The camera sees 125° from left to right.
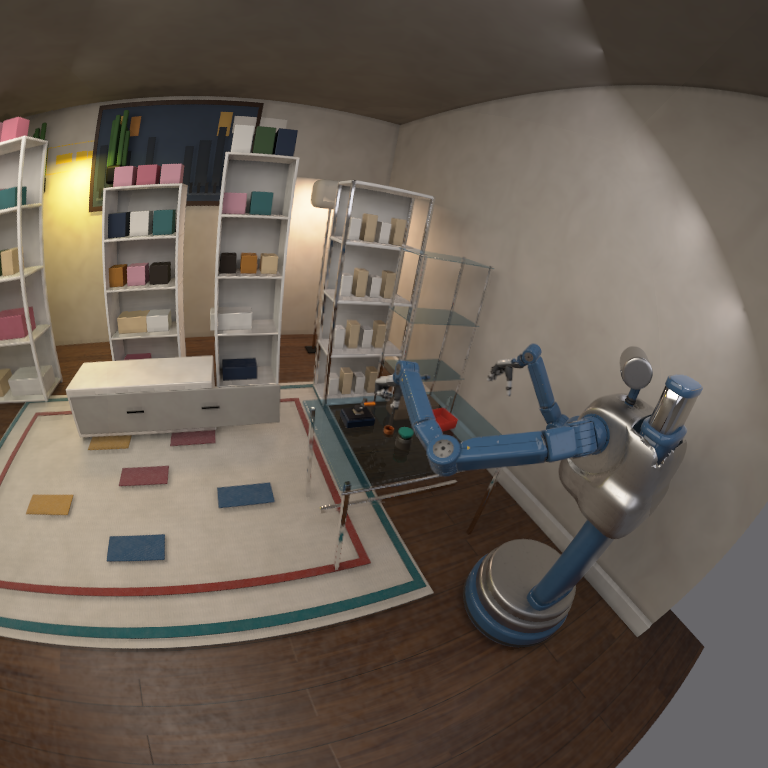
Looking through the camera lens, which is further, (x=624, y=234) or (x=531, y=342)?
(x=531, y=342)

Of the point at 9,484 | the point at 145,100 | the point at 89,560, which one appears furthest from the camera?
the point at 145,100

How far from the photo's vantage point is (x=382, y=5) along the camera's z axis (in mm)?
1110

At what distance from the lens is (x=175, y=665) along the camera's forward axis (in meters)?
1.012

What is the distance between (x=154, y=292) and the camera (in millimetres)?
2837

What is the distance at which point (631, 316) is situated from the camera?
1.600 m

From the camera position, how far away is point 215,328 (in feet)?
9.046

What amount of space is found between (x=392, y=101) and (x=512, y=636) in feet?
14.547

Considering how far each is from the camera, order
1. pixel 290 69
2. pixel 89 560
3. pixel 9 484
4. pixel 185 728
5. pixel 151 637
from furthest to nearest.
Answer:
pixel 290 69
pixel 9 484
pixel 89 560
pixel 151 637
pixel 185 728

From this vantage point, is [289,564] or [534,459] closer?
[534,459]

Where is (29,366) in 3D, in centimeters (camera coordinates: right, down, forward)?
(-366.9, -18.1, 232.0)

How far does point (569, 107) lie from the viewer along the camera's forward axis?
1.646 meters

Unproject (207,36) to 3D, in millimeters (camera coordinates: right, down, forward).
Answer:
(-1222, -2406, 1351)

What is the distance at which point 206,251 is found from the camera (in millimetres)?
3613

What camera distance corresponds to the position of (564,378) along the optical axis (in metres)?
2.077

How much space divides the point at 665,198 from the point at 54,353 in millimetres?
4965

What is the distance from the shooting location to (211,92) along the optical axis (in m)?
2.554

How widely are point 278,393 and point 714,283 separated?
284.0cm

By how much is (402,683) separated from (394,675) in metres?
0.055

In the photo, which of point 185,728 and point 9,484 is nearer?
point 185,728

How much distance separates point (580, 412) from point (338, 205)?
2390 mm

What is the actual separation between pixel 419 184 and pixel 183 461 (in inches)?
139.03

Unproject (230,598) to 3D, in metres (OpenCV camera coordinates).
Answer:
(-0.759, 1.061, 1.403)
